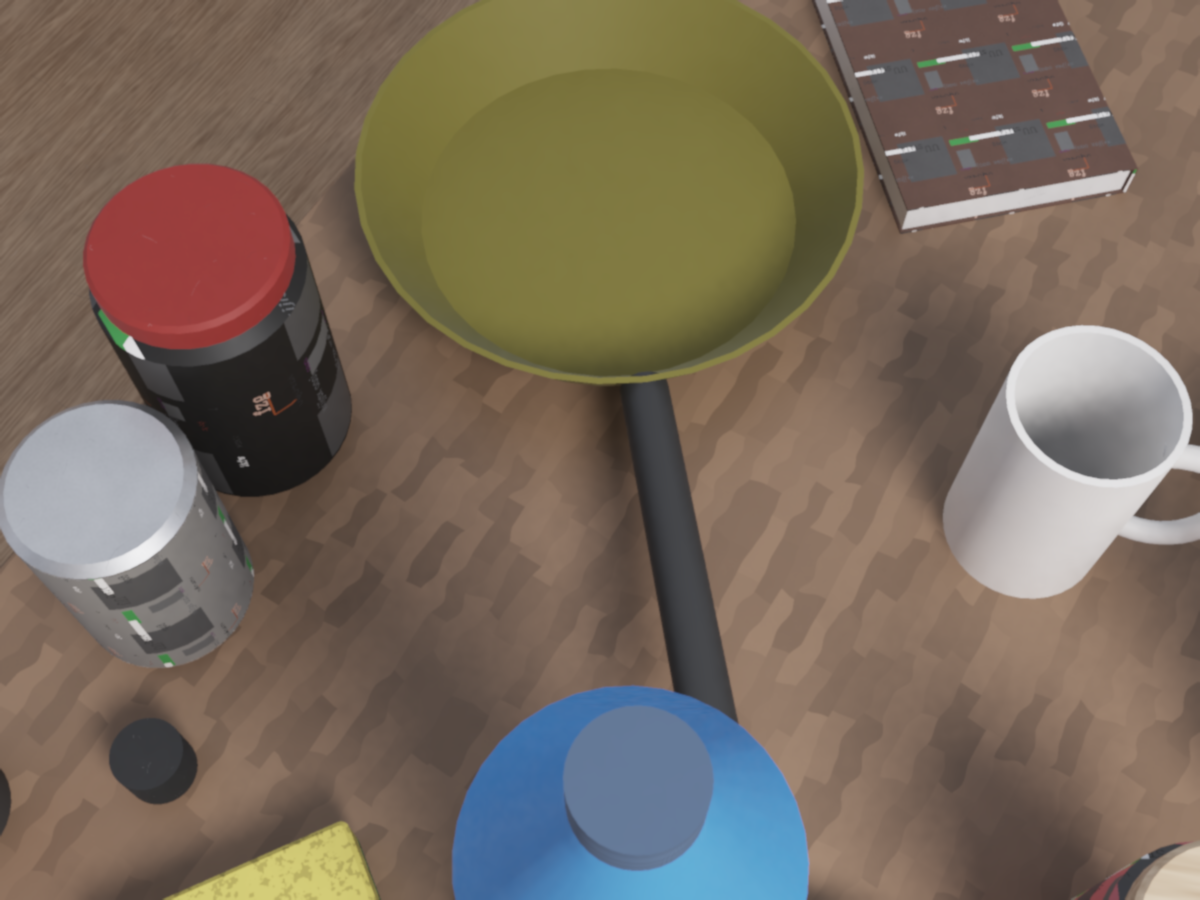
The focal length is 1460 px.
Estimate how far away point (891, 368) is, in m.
0.691
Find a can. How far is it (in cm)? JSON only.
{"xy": [127, 532], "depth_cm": 53.3}
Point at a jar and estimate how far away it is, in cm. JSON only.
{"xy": [221, 324], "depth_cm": 53.7}
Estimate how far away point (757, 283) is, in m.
0.708
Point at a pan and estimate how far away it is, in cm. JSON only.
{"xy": [615, 219], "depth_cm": 72.4}
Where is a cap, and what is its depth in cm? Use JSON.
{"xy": [153, 761], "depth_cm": 58.1}
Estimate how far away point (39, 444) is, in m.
0.549
